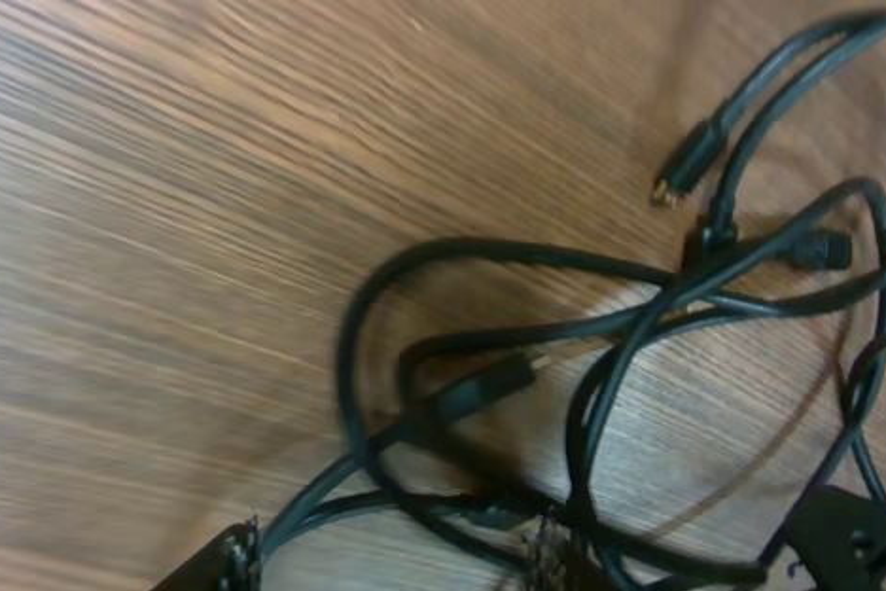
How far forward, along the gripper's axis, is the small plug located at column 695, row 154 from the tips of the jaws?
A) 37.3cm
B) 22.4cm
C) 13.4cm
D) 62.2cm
C

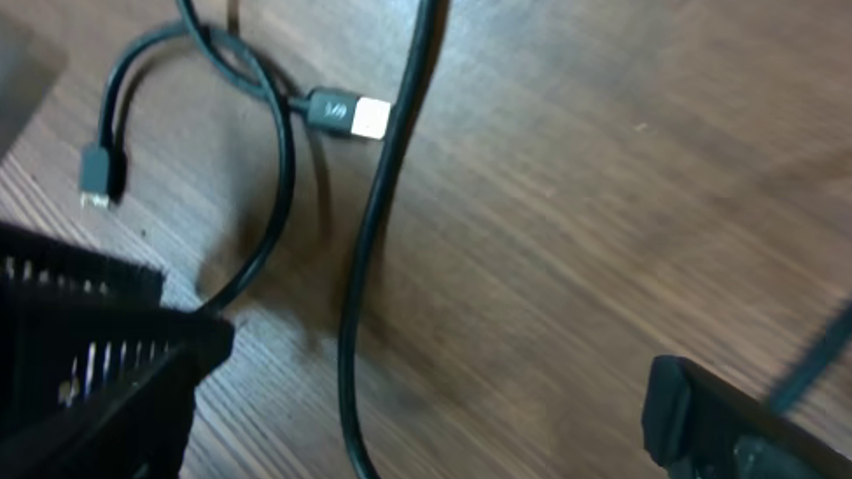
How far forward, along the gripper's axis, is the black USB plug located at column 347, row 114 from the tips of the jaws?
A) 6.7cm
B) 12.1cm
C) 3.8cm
B

